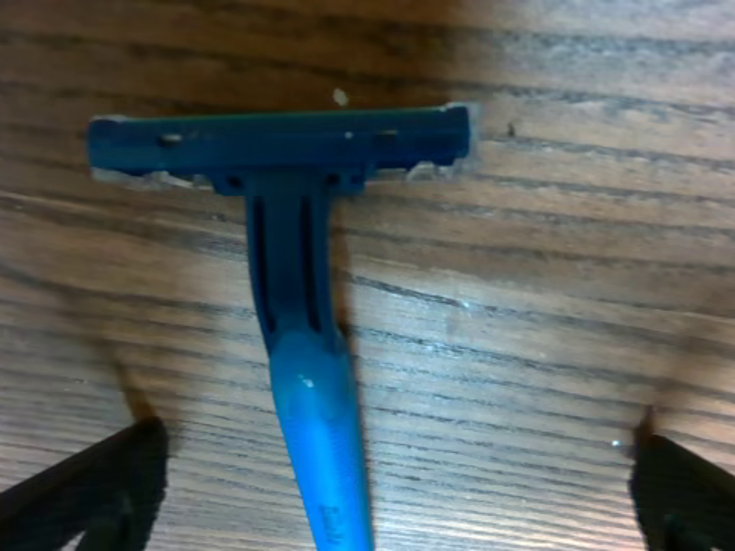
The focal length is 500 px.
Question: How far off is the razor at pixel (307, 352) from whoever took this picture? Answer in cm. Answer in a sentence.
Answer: From the viewpoint of this photo, the razor at pixel (307, 352) is 6.2 centimeters away.

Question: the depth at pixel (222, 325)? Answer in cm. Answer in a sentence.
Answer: Pixel (222, 325) has a depth from the camera of 8.1 centimeters.

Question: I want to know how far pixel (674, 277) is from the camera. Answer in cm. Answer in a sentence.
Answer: Measured from the camera, pixel (674, 277) is 7.1 centimeters away.

